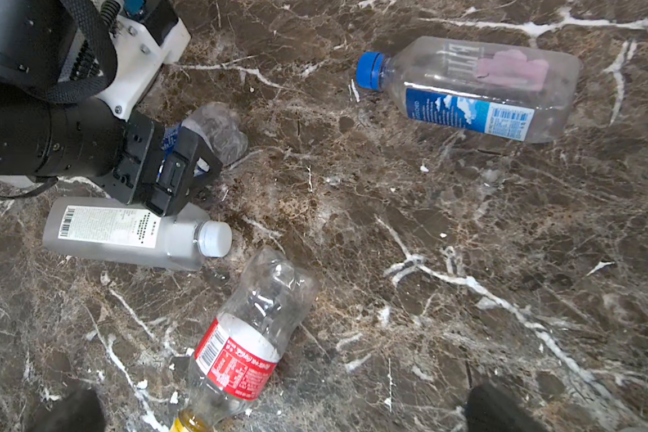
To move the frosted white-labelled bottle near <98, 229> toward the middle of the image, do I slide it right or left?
Right
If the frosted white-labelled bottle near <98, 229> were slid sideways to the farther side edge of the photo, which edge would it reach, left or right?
Right
